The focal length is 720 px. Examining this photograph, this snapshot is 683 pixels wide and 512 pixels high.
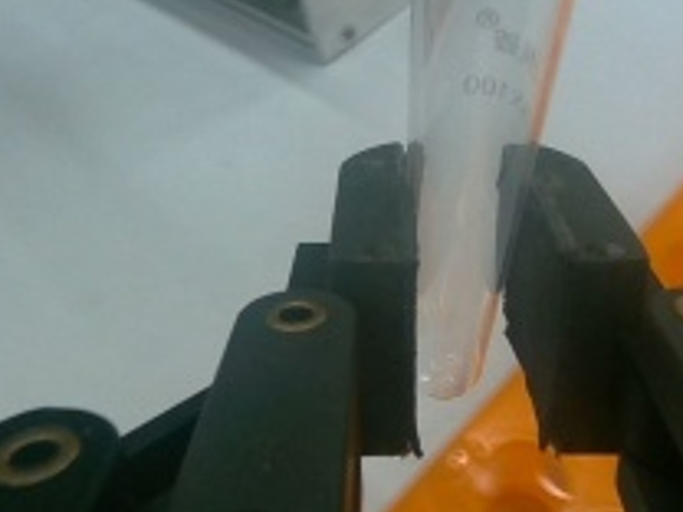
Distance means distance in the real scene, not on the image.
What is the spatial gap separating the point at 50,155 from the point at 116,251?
0.229 ft

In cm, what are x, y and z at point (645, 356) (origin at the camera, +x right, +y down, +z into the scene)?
(3.2, 1.0, 7.3)

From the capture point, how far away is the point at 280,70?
1.047 feet

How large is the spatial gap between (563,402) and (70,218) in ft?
0.797

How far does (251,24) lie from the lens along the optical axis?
346 millimetres

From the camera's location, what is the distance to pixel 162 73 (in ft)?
1.093

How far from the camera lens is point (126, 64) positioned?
0.343 m

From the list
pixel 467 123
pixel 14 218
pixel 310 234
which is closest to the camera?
pixel 467 123

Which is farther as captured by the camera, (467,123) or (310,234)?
(310,234)

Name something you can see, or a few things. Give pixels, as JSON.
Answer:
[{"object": "clear test tube", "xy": [484, 100]}]

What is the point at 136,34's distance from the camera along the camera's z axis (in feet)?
1.173

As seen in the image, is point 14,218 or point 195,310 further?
point 14,218

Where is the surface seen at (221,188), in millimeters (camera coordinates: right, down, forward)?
(-46, -26, 280)

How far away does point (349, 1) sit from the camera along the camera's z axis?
306mm

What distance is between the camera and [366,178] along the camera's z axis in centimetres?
9.4

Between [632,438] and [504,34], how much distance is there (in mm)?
47

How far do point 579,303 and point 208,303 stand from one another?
18.5 centimetres

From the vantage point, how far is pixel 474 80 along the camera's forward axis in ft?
0.233
